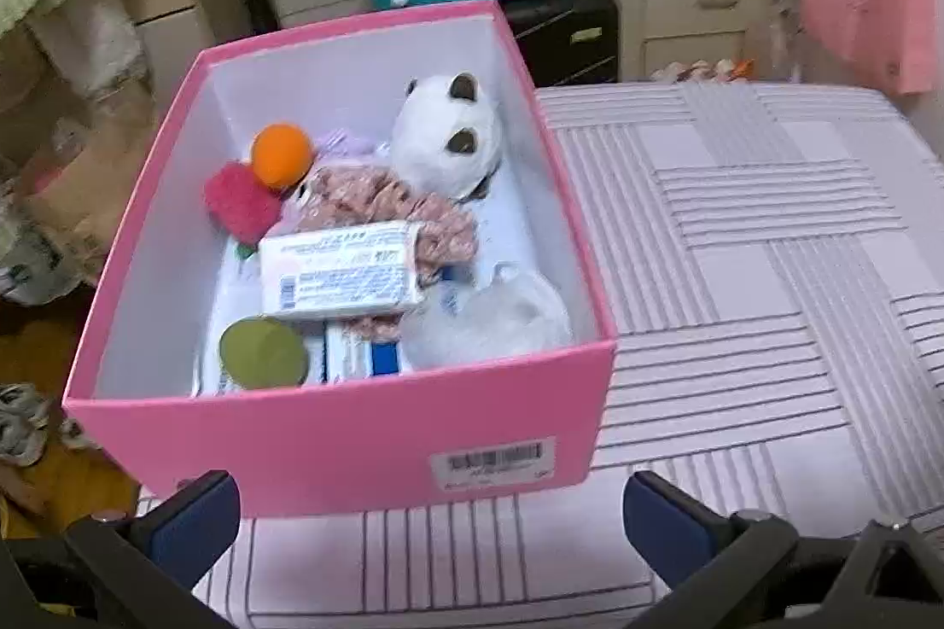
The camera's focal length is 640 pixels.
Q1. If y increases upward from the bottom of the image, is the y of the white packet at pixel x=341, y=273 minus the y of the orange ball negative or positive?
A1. negative

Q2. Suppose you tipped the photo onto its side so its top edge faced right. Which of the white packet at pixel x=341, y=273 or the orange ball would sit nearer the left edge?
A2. the white packet

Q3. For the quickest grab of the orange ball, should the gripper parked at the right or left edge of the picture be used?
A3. left

